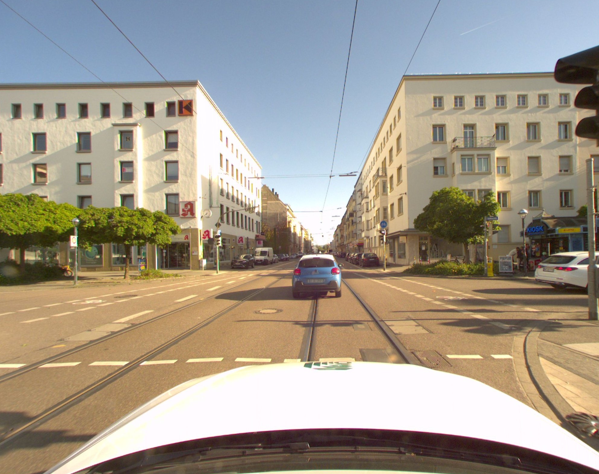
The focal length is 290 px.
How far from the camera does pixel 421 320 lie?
6192mm

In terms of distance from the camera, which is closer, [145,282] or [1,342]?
[1,342]

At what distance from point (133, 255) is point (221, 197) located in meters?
11.2

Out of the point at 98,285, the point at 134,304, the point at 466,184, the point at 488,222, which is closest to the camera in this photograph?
the point at 134,304

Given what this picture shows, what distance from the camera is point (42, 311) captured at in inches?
375

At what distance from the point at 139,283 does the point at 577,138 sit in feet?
66.7

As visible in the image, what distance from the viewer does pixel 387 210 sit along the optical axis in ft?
117

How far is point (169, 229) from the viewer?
2257cm

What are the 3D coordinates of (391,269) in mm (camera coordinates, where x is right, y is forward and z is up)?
(7929, 24194, -2765)

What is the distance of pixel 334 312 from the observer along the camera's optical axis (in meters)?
7.41

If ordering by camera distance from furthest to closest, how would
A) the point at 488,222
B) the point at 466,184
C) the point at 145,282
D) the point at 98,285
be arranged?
the point at 466,184, the point at 145,282, the point at 98,285, the point at 488,222

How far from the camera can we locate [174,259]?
32.6 meters

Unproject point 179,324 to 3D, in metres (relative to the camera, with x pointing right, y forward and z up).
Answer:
(-2.67, 6.78, -1.97)

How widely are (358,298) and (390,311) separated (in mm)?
2389

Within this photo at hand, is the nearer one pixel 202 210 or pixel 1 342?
pixel 1 342

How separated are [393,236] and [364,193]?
27.9 meters

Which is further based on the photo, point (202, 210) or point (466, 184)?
point (202, 210)

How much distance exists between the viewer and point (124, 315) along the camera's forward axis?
805cm

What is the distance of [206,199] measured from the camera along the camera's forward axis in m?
31.1

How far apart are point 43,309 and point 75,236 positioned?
1428 centimetres

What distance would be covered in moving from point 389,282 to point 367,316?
26.3ft

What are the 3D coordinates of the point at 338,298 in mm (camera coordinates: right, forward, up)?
(1344, 9583, -2037)

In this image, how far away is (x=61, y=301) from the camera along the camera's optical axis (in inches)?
458
